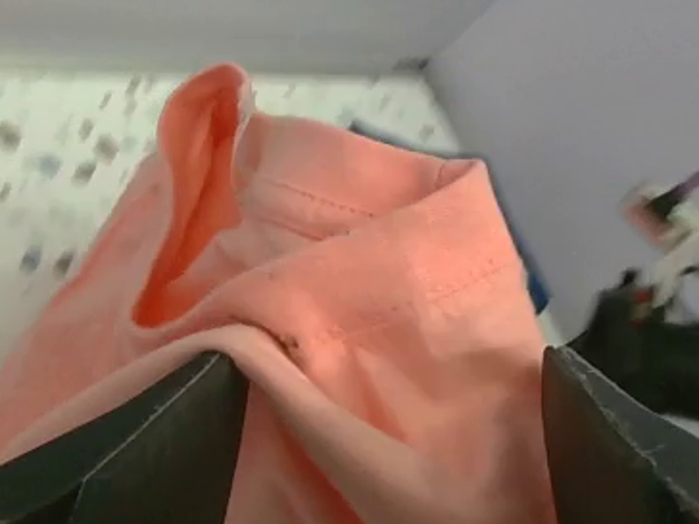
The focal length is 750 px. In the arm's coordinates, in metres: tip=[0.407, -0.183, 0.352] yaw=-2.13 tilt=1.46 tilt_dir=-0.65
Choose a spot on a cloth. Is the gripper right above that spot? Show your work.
Cloth: pixel (361, 286)
Going straight down, the gripper lands at: (389, 358)
Error right in the picture ≈ -0.010 m
Error up in the picture ≈ 0.012 m
Picture right, in the arm's axes = (cos(yaw), sin(yaw)) = (cos(-2.13), sin(-2.13)) = (-0.531, -0.848)
Picture up, in the arm's axes = (-sin(yaw), cos(yaw)) = (0.848, -0.531)
Move = error right × picture right + error up × picture up = -0.010 × (-0.531, -0.848) + 0.012 × (0.848, -0.531) = (0.015, 0.002) m
Target = tip + move = (0.407, -0.183) + (0.015, 0.002) = (0.422, -0.181) m
Length of the move = √(0.015² + 0.002²) = 0.015 m
Lined up (within 0.02 m)? 0.015 < 0.02, so yes
